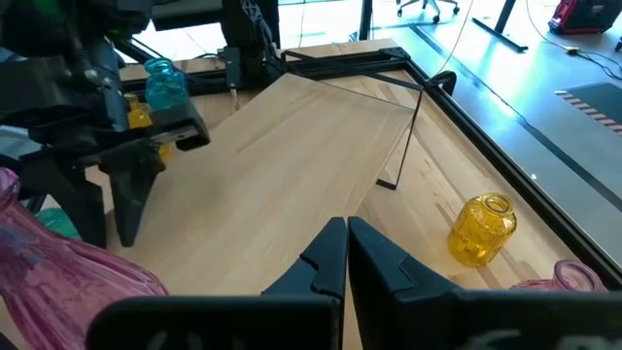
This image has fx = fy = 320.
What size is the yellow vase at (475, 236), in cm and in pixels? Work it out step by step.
Real size ≈ 10.4 cm
Endpoints: (458, 260), (506, 196)
Apparent size = √((506 − 458)² + (260 − 196)²) = 80 px
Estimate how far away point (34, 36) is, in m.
0.23
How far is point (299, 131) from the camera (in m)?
0.37
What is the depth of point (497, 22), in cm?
301.1
